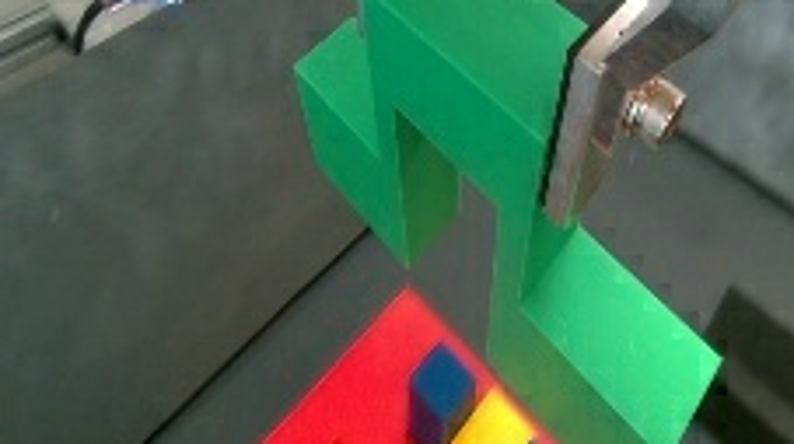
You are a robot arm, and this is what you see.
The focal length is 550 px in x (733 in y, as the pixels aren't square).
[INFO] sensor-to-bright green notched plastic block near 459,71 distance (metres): 0.138
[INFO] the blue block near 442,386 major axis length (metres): 0.055
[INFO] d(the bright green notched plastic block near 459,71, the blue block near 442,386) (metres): 0.211
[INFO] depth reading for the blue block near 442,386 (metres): 0.321
